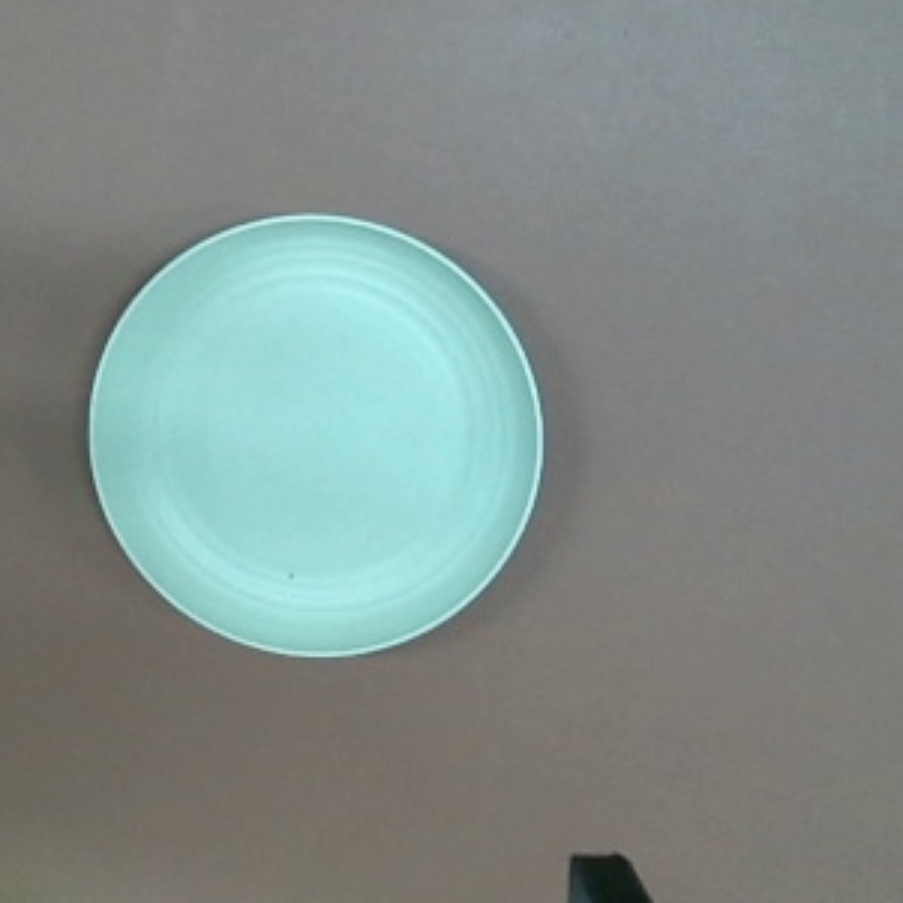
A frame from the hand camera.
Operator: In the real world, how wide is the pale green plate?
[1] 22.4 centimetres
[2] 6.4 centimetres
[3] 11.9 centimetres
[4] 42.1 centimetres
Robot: 1
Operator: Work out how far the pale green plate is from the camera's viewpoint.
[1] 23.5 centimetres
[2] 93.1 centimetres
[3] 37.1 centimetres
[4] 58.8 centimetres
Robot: 4
